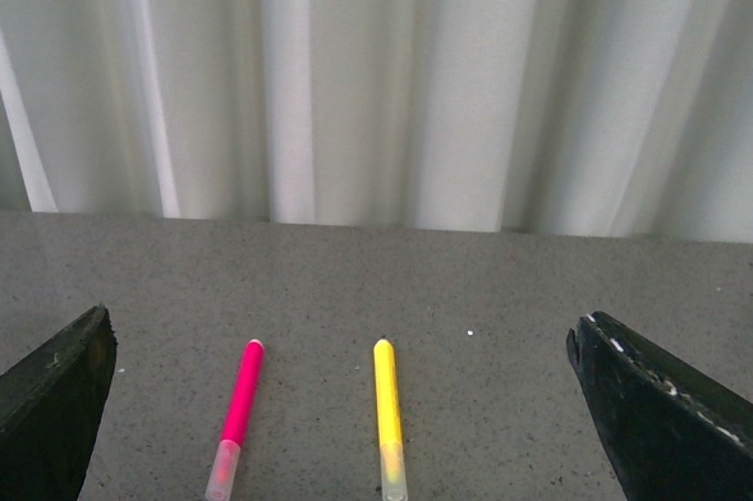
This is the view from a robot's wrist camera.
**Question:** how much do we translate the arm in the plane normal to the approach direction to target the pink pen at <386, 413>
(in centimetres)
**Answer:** 5.6cm to the right / 26.2cm down

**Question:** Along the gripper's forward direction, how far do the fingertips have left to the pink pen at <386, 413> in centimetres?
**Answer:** 19.7cm

